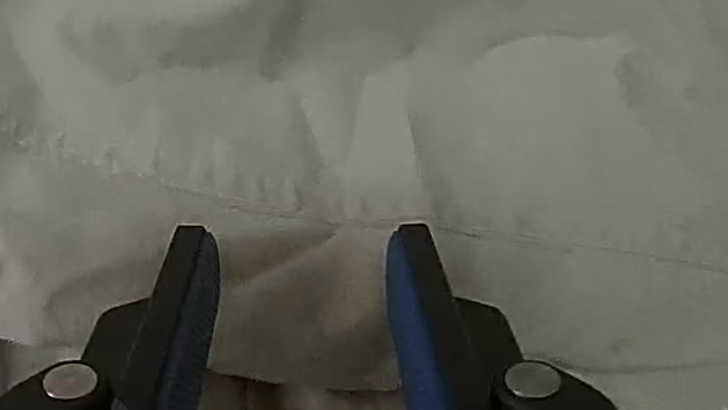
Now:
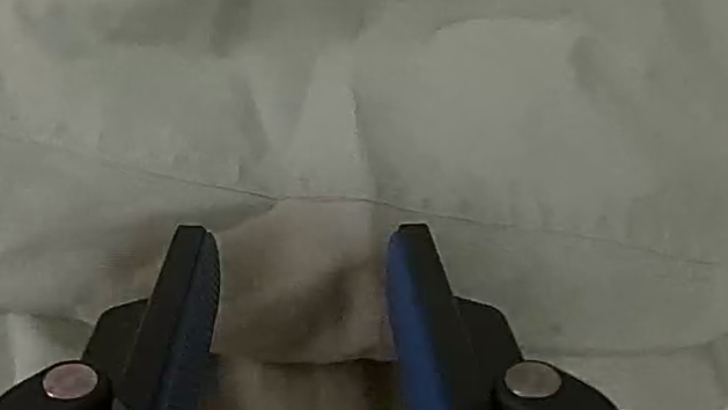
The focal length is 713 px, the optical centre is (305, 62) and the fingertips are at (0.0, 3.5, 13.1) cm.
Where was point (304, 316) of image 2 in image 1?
[369, 342]
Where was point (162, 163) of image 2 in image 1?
[219, 187]
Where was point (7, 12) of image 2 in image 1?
[52, 34]
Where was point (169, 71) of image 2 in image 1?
[222, 92]
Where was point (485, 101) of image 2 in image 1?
[539, 120]
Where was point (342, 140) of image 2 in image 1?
[399, 161]
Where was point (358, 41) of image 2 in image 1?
[410, 60]
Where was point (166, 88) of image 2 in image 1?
[219, 110]
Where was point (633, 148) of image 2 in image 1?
[679, 163]
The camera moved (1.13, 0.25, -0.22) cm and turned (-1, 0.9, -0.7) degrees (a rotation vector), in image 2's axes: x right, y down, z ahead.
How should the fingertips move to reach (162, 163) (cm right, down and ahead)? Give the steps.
Match in image 1: (219, 187)
Lens distortion: small
With the camera's turn undone = (219, 187) rotated by (1, -0.9, 0.7) degrees = (206, 173)
Disparity in x = 206 − 162 = 44 px
Pixels from centre = 206 − 305 = -99 px
Depth = (focal length × move right − pixels from centre × move ahead) / disparity = (713 × 1.13 − (-99) × (-0.22)) / 44 = (805.69 − 21.78) / 44 = 783.91 / 44 = 17.8 cm
Right of the camera = (x − centre x) × depth / focal length = (162 − 305) × 17.8 / 713 = -3.6 cm
Down from the camera = (y − centre y) × depth / focal length = (163 − 62) × 17.8 / 713 = 2.5 cm
From the fingertips = (right, down, depth) − fingertips = (-3.6, 2.5, 17.8) − (0.0, 3.5, 13.1) = (-3.6, -1.0, 4.7) cm
Between the fingers? no
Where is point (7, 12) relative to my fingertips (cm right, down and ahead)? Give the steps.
Match in image 1: (52, 34)
Lens distortion: too large to triangulate
Depth by eye ≈ 18.2 cm
Right of the camera ≈ -8.1 cm
Down from the camera ≈ -1.4 cm
From the fingertips = (right, down, depth) − fingertips = (-8.1, -1.4, 18.2) − (0.0, 3.5, 13.1) = (-8.1, -4.9, 5.1) cm
Between the fingers? no
